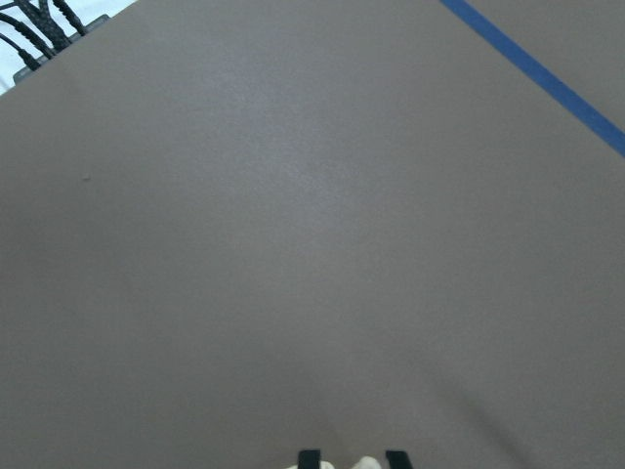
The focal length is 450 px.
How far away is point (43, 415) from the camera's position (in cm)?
20.3

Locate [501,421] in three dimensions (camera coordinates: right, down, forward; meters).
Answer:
(0.078, 0.078, 0.187)

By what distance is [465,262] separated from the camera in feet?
0.681

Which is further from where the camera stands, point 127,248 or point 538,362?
point 127,248

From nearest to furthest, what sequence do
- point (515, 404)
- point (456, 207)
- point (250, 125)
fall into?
point (515, 404) → point (456, 207) → point (250, 125)

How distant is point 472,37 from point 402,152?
0.257ft

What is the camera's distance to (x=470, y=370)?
194 mm

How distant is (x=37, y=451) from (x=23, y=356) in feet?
0.143

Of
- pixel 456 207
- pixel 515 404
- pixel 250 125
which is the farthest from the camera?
pixel 250 125

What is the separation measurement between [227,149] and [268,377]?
11.6 cm

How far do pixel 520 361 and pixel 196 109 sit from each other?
20.1 cm

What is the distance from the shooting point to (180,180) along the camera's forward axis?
0.232 metres

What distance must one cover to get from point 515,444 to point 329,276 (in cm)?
10.3

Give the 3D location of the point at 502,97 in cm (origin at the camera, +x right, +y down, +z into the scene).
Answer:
(9.7, -6.9, 23.1)

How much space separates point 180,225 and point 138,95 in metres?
0.082

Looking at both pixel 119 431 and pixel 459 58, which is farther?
pixel 459 58

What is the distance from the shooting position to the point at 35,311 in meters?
0.218

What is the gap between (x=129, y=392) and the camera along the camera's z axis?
0.203 metres

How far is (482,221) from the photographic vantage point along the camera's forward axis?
0.213m

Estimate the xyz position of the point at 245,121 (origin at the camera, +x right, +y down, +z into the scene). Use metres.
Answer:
(-0.036, -0.059, 0.239)

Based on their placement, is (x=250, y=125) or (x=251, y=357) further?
(x=250, y=125)

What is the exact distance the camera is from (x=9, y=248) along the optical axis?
229mm

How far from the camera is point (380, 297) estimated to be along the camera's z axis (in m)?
0.206
